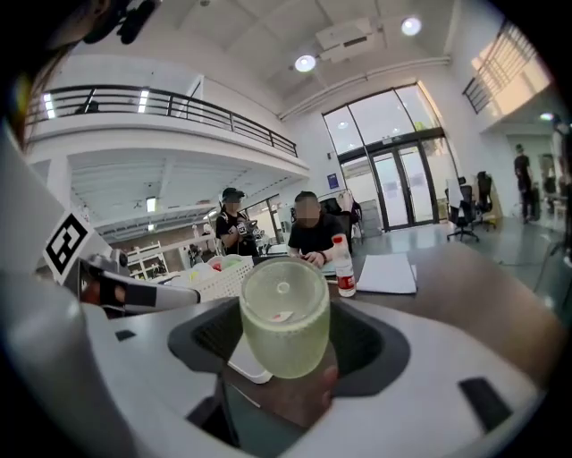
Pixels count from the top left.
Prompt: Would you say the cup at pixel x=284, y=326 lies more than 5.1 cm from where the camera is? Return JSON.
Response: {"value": true}

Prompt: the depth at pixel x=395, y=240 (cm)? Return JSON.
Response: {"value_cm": 267}

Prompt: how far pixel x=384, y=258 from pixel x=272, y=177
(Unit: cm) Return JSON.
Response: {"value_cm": 405}

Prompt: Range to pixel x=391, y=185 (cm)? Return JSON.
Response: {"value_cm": 311}

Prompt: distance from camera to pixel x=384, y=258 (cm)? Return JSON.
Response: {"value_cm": 58}

